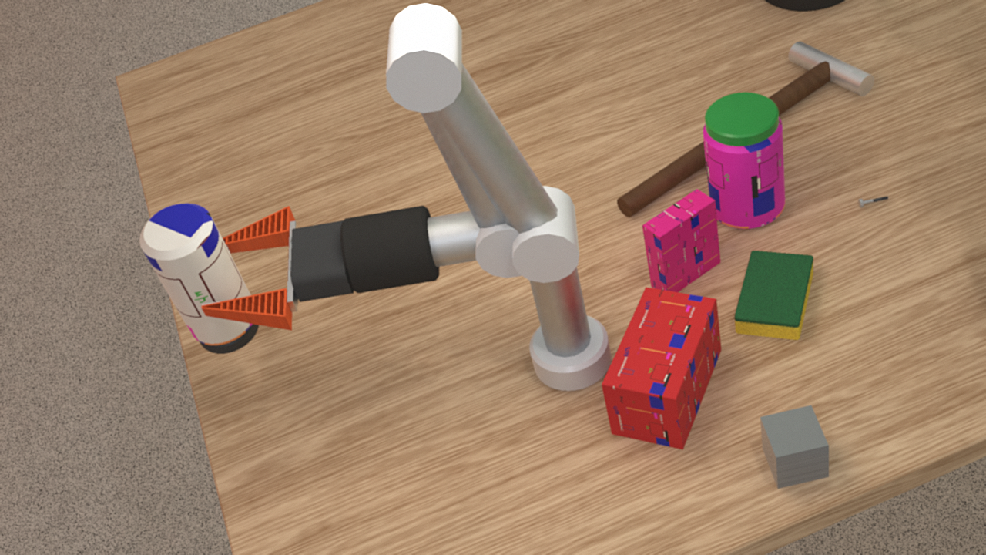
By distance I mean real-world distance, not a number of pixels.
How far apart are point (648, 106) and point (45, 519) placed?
1465 millimetres

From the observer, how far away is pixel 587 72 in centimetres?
158.5

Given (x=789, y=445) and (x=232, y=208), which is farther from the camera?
(x=232, y=208)

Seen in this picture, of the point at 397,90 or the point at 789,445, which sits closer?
the point at 397,90

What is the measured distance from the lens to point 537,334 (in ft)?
4.03

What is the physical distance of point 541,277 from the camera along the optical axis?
110.9cm

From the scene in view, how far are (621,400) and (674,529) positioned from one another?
0.12m

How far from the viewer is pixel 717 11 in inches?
63.91

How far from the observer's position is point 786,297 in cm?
121.1

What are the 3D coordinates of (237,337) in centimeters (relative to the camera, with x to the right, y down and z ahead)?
(-24.3, 5.7, 117.2)

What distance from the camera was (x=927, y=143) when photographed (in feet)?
4.48

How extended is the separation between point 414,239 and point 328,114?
57.9 cm

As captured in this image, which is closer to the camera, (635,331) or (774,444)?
(774,444)

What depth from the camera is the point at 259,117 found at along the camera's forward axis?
1.66 metres

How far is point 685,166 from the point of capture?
54.46 inches

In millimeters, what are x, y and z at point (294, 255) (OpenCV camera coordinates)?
(-181, -20, 1126)

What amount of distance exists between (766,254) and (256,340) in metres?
0.56

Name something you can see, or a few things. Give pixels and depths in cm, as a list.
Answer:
- jar [745,159]: 125.1 cm
